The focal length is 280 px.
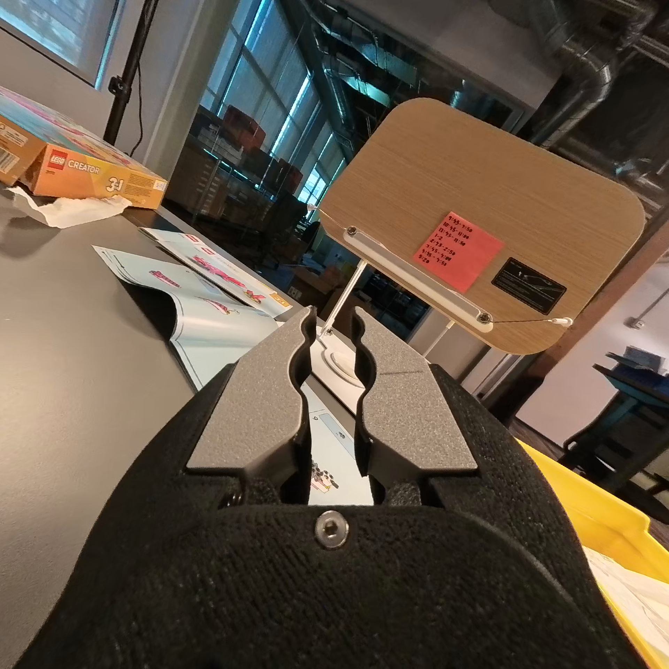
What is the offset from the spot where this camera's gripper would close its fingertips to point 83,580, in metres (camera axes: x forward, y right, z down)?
(-0.106, -0.042, 0.055)

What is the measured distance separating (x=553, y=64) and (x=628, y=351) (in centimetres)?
214.5

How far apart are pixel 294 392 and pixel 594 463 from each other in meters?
2.714

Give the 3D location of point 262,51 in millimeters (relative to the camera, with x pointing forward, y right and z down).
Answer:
(3734, -953, -3761)

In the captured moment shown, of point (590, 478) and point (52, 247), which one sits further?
point (590, 478)

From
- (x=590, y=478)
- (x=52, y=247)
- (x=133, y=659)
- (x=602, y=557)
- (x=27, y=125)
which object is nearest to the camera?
(x=133, y=659)

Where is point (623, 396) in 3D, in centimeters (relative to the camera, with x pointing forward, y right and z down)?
(185.9, 191.2, 41.0)

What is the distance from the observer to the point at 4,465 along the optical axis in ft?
0.383

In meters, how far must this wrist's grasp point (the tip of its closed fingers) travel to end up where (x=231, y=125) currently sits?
4.330

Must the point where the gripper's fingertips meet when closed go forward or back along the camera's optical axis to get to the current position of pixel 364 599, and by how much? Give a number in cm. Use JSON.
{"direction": "back", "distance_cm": 11.1}

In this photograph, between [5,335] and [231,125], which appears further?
[231,125]

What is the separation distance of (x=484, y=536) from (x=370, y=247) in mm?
336

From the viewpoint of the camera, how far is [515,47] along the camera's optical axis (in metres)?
2.101

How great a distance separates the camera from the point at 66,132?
1.262ft

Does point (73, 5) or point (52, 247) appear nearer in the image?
point (52, 247)

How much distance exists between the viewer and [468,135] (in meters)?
0.365

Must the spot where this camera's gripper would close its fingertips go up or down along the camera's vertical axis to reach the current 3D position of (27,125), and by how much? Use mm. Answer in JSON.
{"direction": "up", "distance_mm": 213}

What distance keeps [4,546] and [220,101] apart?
4.869 meters

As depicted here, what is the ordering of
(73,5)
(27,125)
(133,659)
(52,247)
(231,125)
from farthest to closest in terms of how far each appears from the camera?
1. (231,125)
2. (73,5)
3. (27,125)
4. (52,247)
5. (133,659)

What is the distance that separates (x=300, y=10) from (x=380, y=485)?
524.3cm

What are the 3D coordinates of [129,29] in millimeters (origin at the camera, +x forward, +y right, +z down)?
(2422, -1773, -2633)

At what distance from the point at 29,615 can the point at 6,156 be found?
41.3 centimetres

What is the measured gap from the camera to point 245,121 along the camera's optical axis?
3.496 meters

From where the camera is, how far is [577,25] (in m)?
1.875

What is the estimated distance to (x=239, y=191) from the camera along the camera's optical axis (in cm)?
393.0

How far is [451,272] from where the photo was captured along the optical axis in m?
0.345

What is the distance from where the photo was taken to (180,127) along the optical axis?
2.911 meters
